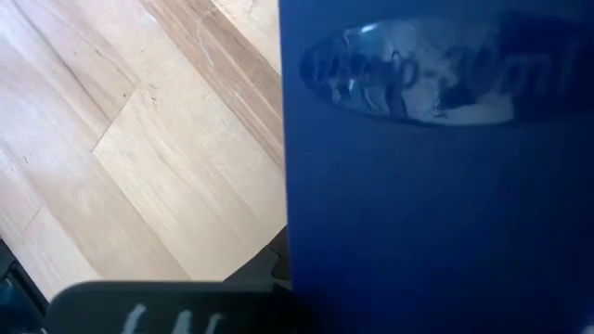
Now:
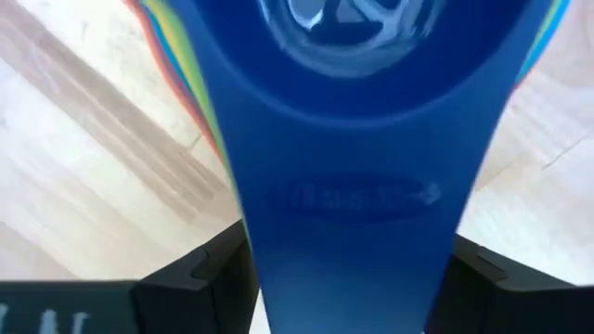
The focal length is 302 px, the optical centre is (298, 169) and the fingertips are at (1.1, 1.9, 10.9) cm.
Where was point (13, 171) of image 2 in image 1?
[153, 152]
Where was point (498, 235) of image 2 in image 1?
out of view
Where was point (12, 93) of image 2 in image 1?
[169, 71]
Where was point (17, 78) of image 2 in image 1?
[176, 55]
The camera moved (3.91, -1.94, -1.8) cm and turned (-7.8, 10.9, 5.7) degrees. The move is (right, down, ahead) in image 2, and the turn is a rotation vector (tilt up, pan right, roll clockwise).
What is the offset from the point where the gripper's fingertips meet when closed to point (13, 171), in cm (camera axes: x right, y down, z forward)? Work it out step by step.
Match in image 1: (153, 152)
Lens distortion: small
Without the rotation = (153, 152) rotated by (7.8, -10.9, -5.7) degrees = (68, 125)
Shift in x = 68 - 13 = 55 px
Pixels from centre = 68 - 298 = -230 px
Depth = (focal length * move right - pixels from centre * move ahead) / shift = (302 * 3.91 - (-230) * (-1.8)) / 55 = (1180.82 - 414) / 55 = 766.82 / 55 = 13.9 cm
Right of the camera ~ -13.3 cm
Down from the camera ~ 0.1 cm
From the fingertips = (right, down, depth) - fingertips = (-13.3, 0.1, 13.9) - (1.1, 1.9, 10.9) = (-14.4, -1.8, 3.0) cm
Between the fingers? no
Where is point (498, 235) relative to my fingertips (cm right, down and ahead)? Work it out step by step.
Match in image 1: out of view, so can't triangulate
Depth by eye ~ 12.7 cm
Right of the camera = (x - centre x) * depth / focal length = (498 - 298) * 12.7 / 302 = 8.4 cm
Down from the camera = (y - centre y) * depth / focal length = (235 - 169) * 12.7 / 302 = 2.8 cm
From the fingertips = (right, down, depth) - fingertips = (8.4, 2.8, 12.7) - (1.1, 1.9, 10.9) = (7.3, 0.9, 1.8) cm
Between the fingers? no
